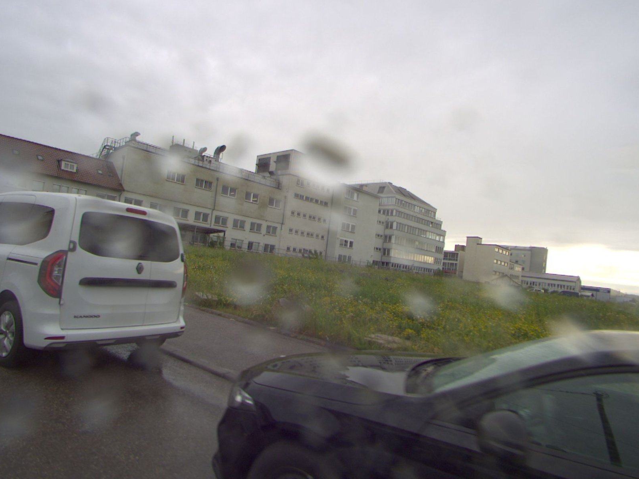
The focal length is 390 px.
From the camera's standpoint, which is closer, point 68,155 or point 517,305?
point 517,305

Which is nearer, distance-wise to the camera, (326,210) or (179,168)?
(179,168)

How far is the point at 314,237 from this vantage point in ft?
257

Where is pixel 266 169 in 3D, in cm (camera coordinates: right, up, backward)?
(-1052, 1349, -7838)

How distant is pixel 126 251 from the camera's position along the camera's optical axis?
163 inches

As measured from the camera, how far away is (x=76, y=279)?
376cm

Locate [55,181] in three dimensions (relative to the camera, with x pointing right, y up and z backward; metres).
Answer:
(-31.77, 6.73, -46.40)

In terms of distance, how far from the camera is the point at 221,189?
6269 cm

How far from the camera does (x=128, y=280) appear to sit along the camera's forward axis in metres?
4.18

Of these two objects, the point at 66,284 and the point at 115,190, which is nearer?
the point at 66,284

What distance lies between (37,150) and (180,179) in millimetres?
17587

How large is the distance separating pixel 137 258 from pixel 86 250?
1.61 ft

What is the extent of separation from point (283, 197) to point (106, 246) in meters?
68.5

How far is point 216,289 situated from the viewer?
9.31 meters

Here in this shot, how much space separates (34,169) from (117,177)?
10.1m

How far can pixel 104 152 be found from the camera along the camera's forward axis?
186ft

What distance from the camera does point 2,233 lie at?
3841 mm

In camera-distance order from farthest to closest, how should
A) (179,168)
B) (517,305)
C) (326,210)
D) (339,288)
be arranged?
(326,210), (179,168), (517,305), (339,288)

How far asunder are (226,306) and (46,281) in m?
5.27

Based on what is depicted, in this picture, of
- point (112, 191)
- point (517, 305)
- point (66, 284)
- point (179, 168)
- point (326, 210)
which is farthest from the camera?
point (326, 210)

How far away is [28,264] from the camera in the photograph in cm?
386

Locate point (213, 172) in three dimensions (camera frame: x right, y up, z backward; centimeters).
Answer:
(-1670, 1014, -6150)

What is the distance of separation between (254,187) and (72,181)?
27.6 metres
